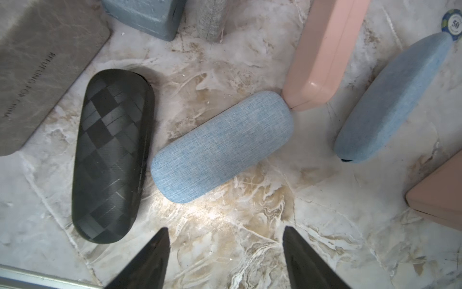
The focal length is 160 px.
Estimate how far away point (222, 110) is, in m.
0.197
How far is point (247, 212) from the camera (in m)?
0.207
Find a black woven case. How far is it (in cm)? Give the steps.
Location: (112, 155)
Edge pixels: (98, 243), (125, 70)
Apparent size = sqrt((125 - 98)**2 + (243 - 70)**2) = 175 px
Real size ~ 15.9 cm
Distance = focal length * real size / apparent size = 160 * 15.9 / 175 = 14.5 cm
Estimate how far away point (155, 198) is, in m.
0.192
